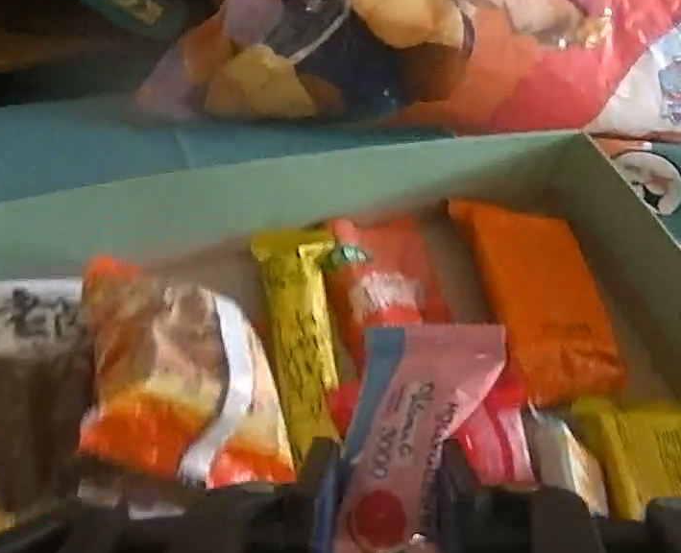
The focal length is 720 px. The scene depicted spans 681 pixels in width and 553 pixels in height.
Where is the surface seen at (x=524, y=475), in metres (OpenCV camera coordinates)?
(0.069, 0.075, 0.254)

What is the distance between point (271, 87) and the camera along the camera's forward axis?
1.207ft

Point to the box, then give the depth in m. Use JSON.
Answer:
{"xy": [653, 244], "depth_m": 0.335}

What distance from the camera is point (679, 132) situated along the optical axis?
44.3cm

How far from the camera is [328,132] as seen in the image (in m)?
0.40

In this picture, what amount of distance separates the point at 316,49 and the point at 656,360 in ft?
0.79

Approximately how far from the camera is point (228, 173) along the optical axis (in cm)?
29.8

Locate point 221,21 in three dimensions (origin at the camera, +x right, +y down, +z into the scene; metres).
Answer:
(-0.064, -0.136, 0.361)

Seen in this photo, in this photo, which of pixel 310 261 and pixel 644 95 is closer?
pixel 310 261

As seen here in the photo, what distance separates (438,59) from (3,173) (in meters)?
0.24

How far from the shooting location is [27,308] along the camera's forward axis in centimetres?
26.9

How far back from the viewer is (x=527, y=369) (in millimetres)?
304

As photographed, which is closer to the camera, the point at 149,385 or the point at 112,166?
the point at 149,385

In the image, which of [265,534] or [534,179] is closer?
[265,534]

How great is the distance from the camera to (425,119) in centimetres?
39.9

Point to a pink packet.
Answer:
(413, 436)

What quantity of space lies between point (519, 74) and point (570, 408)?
0.20m

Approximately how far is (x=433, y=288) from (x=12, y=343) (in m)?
0.19

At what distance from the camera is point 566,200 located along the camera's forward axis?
1.264 feet
